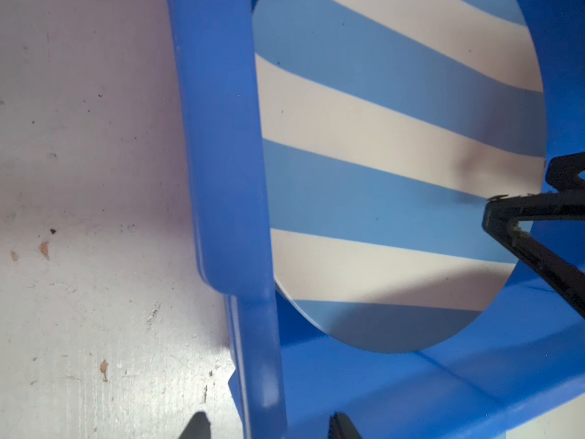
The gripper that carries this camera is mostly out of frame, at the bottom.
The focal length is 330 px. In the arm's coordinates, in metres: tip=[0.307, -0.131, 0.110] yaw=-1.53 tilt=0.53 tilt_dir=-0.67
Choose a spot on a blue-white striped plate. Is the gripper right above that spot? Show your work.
Blue-white striped plate: pixel (400, 89)
Where the gripper would land: (260, 429)
Offset right in the picture ≈ 0.091 m
Offset up in the picture ≈ 0.118 m
Picture right, in the arm's axes = (cos(yaw), sin(yaw)) = (cos(-1.53), sin(-1.53)) = (0.041, -0.999)
Picture up, in the arm's axes = (-sin(yaw), cos(yaw)) = (0.999, 0.041)
Move = offset right · picture right + offset up · picture up = 0.091 · (0.041, -0.999) + 0.118 · (0.999, 0.041) = (0.122, -0.086) m
New position = tip + move = (0.307, -0.131) + (0.122, -0.086) = (0.429, -0.217) m
Length of the move = √(0.122² + (-0.086)²) = 0.149 m
Lined up (within 0.02 m)? 0.149 ≥ 0.02, so no
